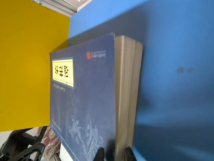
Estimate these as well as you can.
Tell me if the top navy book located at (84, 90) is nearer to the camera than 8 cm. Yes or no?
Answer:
No
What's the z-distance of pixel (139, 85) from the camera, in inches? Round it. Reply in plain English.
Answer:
Measured from the camera, pixel (139, 85) is 4 in away.
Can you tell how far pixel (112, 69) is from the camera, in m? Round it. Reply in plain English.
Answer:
The camera sees pixel (112, 69) at a depth of 0.08 m.
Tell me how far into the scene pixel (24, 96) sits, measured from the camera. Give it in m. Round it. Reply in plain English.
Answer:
Looking through the camera, pixel (24, 96) is about 0.21 m away.
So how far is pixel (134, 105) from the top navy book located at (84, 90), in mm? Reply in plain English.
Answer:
A straight line from pixel (134, 105) to the top navy book located at (84, 90) would be 51 mm long.
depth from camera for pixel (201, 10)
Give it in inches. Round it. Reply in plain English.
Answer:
Relative to the camera, pixel (201, 10) sits at a depth of 3 in.
